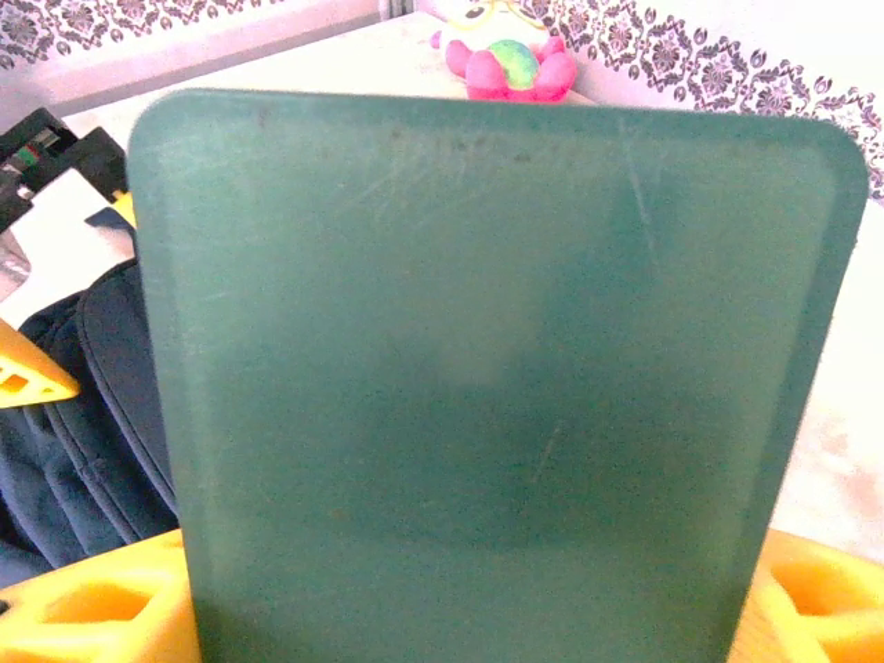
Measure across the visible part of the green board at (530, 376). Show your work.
Physical size: about 7.0 cm
Opposite edges: (158, 376), (814, 376)
Size in pixels = 814 - 158 = 656 px
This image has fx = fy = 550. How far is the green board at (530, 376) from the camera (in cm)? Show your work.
Distance = focal length * physical size / size in pixels = 550 * 7.0 / 656 = 5.9 cm
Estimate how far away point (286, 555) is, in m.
0.06
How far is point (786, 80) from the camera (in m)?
0.47
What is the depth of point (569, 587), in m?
0.06
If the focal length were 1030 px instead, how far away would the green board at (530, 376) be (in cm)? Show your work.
Distance = focal length * physical size / size in pixels = 1030 * 7.0 / 656 = 11.0 cm
